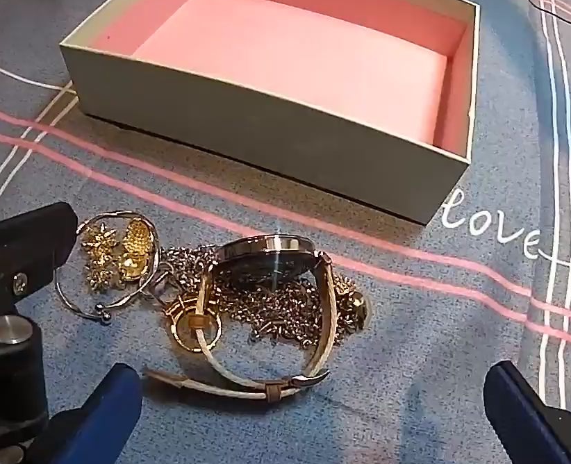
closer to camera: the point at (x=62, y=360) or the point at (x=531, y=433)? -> the point at (x=531, y=433)
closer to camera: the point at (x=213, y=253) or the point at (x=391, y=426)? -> the point at (x=391, y=426)
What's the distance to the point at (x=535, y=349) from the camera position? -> 18.5cm
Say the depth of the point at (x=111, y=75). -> 18.3cm
